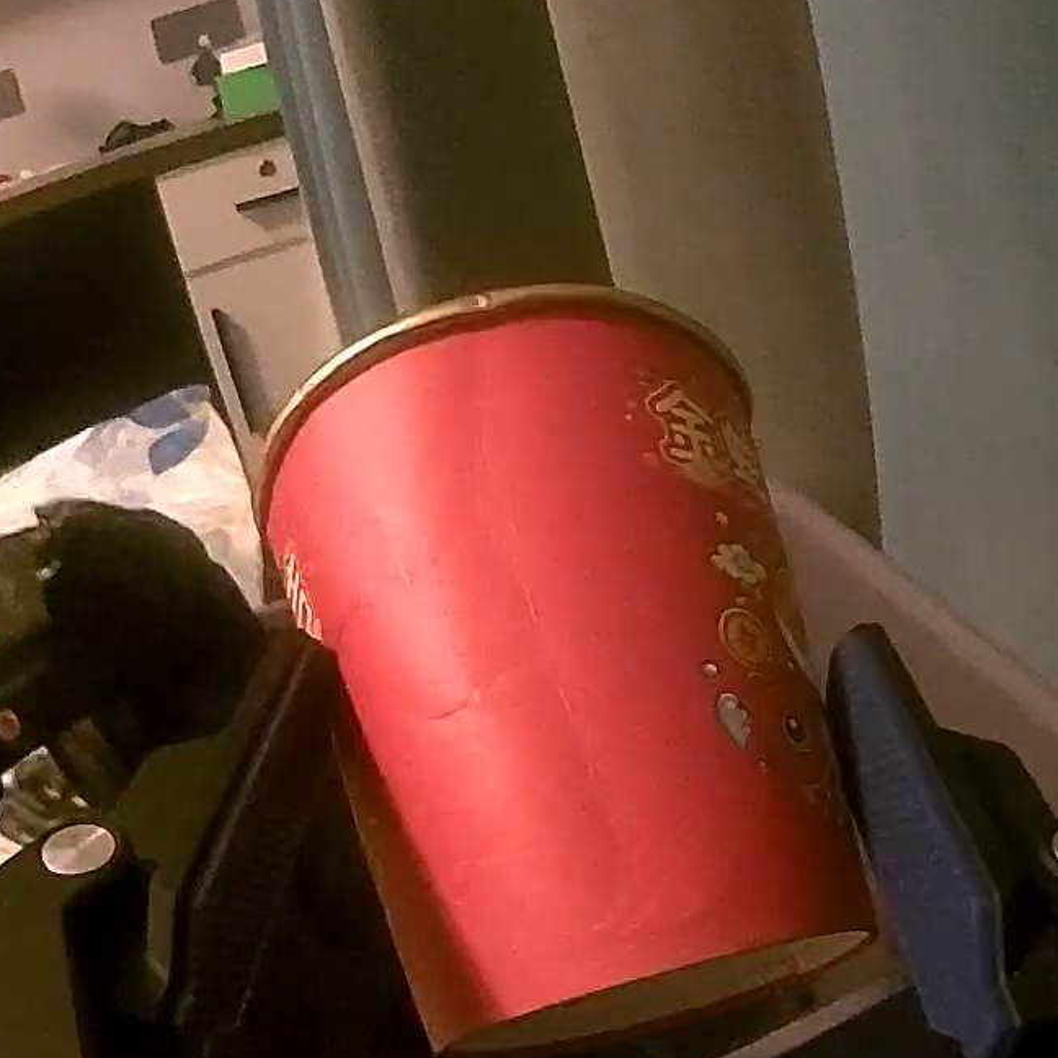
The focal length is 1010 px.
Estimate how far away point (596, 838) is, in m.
0.089
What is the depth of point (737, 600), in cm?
10.8
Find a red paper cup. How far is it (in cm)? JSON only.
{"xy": [516, 506], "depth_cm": 11.0}
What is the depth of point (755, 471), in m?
0.128
